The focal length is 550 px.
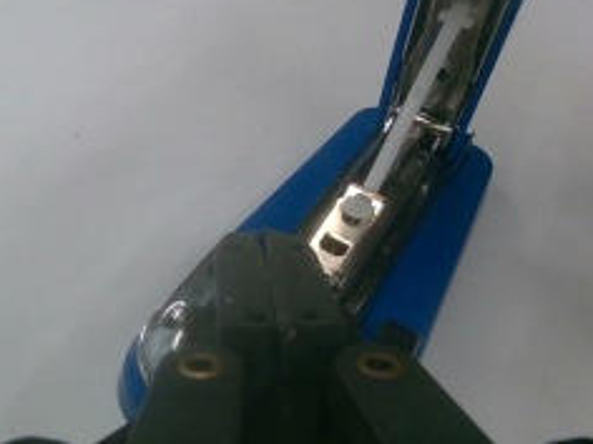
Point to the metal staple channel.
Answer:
(440,63)

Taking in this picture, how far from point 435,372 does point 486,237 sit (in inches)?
2.13

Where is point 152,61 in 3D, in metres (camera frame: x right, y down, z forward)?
(-0.058, -0.064, 0.213)

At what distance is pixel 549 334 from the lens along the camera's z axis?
0.158 m

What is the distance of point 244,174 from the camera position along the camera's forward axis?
179 millimetres

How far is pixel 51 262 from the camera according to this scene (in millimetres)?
142

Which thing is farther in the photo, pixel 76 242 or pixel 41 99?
pixel 41 99

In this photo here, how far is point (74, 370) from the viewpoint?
0.123m

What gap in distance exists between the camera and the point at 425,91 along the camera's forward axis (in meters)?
0.150

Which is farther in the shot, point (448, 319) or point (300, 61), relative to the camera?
point (300, 61)

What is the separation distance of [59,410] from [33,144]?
0.095 m

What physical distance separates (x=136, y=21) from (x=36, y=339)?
0.158 metres

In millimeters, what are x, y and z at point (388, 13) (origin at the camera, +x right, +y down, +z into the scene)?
(41, -97, 269)

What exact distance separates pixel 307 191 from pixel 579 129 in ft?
0.419

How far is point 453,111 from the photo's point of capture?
0.533 ft

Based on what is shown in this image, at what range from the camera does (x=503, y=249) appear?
17.7 centimetres

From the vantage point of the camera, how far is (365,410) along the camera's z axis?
0.061 meters

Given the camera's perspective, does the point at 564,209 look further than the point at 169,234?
Yes
